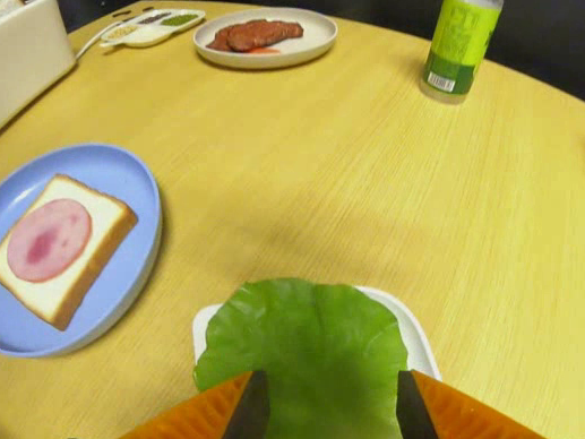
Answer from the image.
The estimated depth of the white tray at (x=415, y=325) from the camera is 21.4 centimeters.
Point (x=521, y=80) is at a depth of 44.4 centimeters.
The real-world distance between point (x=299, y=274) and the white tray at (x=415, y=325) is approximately 8.9 centimeters.
